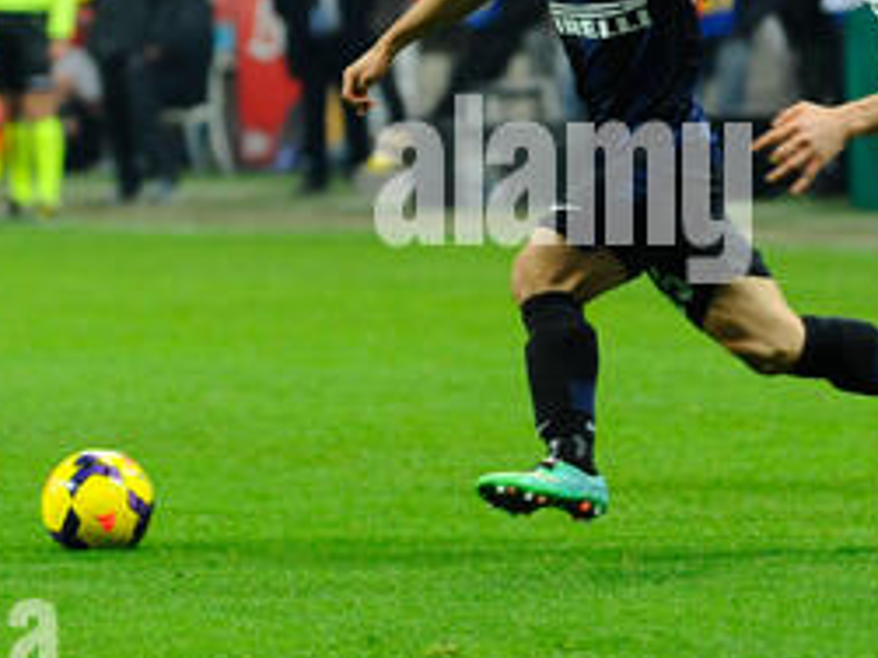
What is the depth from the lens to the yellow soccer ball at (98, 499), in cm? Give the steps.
Edge pixels: (40, 499), (156, 499)
Real size parallel to the image plane: about 30.6 cm
Size in pixels = 156 - 40 = 116 px
Focal length: about 3420 px
Distance = focal length * real size / size in pixels = 3420 * 30.6 / 116 = 902.2 cm
